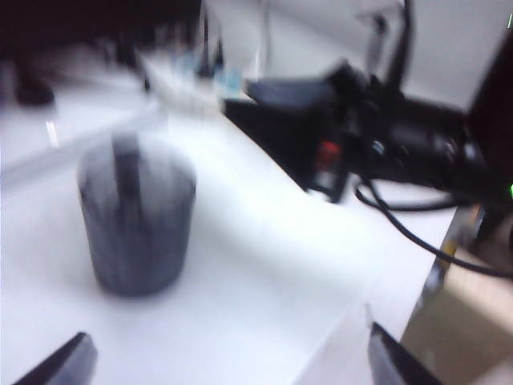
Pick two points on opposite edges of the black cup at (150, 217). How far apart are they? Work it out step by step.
Actual size ≈ 7.4 cm
Endpoints: (81, 211), (190, 221)
Size in the image = √((190 - 81)² + (221 - 211)²) = 109 px
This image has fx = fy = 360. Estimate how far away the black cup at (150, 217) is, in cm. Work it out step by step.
Distance = focal length × actual size / size in the image = 360 × 7.4 / 109 = 24.4 cm
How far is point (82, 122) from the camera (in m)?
0.430
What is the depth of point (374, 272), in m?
0.376
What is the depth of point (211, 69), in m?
0.626
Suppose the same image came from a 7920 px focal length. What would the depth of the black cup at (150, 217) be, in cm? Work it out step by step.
Distance = focal length × actual size / size in the image = 7920 × 7.4 / 109 = 537.7 cm
